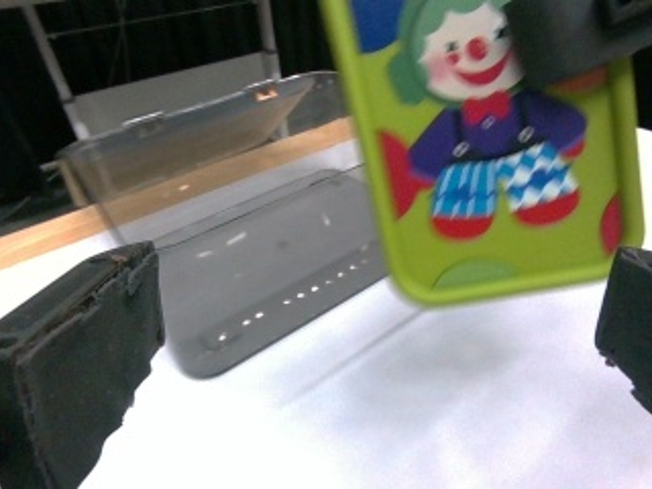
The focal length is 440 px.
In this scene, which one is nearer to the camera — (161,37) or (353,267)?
(353,267)

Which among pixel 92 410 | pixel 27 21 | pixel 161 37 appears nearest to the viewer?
pixel 92 410

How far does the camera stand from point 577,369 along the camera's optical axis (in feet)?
0.813

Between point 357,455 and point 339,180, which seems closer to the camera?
point 357,455

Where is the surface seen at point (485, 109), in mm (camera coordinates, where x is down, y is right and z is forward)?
(-39, 46, 125)

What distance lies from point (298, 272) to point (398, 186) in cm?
20.8

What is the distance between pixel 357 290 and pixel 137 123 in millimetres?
205

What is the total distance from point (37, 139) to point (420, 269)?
66.59 inches

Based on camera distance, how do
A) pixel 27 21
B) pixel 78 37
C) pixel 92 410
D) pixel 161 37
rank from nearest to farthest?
pixel 92 410
pixel 27 21
pixel 78 37
pixel 161 37

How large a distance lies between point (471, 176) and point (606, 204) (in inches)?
1.53

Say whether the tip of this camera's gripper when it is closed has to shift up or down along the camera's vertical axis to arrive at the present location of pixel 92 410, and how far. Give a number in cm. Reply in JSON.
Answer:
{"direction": "down", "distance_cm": 1.7}

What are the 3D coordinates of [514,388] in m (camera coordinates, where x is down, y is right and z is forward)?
(0.080, 0.105, 0.243)

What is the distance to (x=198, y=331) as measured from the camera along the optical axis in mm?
295

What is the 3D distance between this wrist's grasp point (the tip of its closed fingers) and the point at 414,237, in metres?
0.030

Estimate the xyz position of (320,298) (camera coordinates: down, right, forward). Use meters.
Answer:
(0.038, -0.003, 0.310)

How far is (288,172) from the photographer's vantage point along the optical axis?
1.513ft

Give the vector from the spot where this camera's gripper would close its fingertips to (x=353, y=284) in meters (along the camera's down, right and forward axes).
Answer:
(0.021, 0.007, 0.202)

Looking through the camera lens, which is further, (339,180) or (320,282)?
(339,180)

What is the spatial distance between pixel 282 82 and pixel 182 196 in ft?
0.450

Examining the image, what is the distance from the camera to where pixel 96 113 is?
1532 mm

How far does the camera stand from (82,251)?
1.243 ft

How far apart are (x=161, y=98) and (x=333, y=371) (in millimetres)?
1643

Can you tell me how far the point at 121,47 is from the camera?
1565 mm

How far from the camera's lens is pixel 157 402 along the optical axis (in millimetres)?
254

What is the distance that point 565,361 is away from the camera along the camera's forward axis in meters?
0.253

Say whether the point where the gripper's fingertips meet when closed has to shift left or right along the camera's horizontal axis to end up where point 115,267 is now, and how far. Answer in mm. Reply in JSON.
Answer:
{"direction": "left", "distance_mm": 48}

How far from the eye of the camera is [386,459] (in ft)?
0.715
